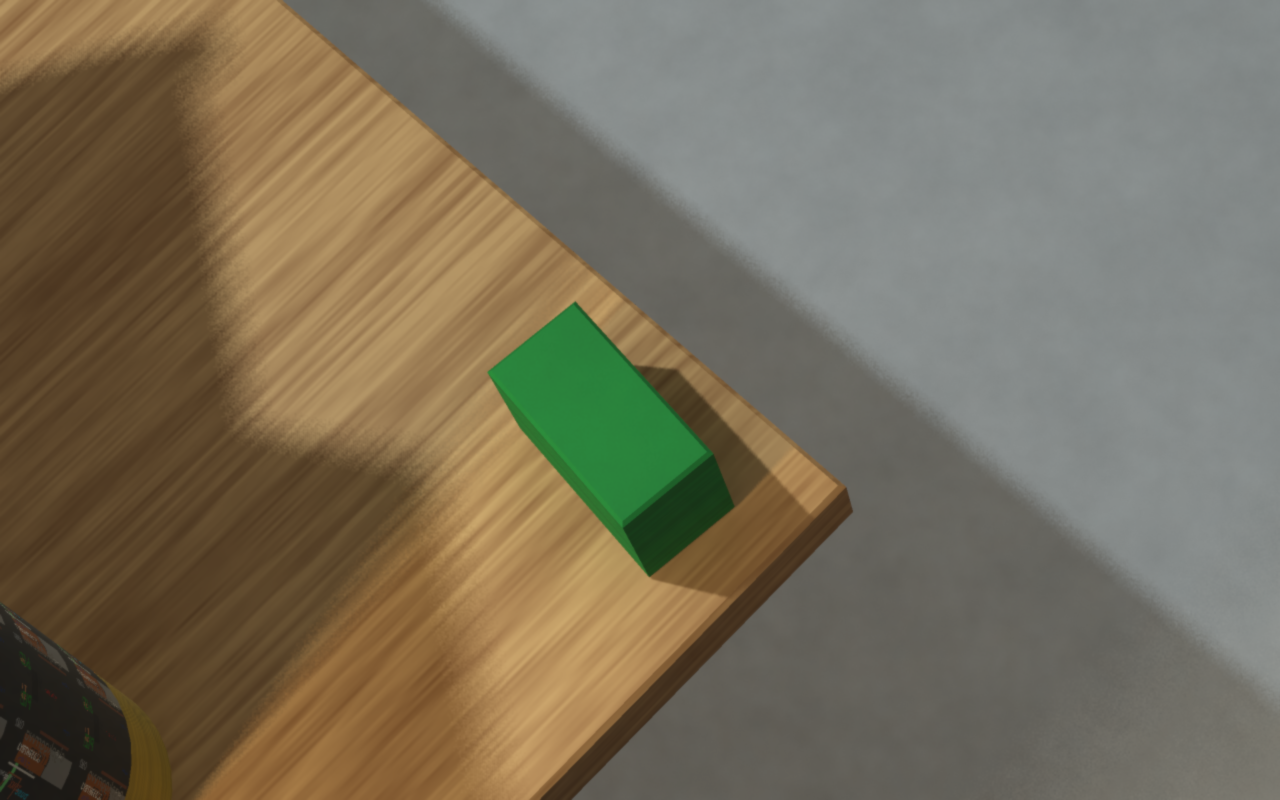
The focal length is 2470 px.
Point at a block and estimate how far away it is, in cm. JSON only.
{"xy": [613, 438], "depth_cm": 82.5}
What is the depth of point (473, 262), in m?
0.922
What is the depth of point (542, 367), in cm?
84.0
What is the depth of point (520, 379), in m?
0.839
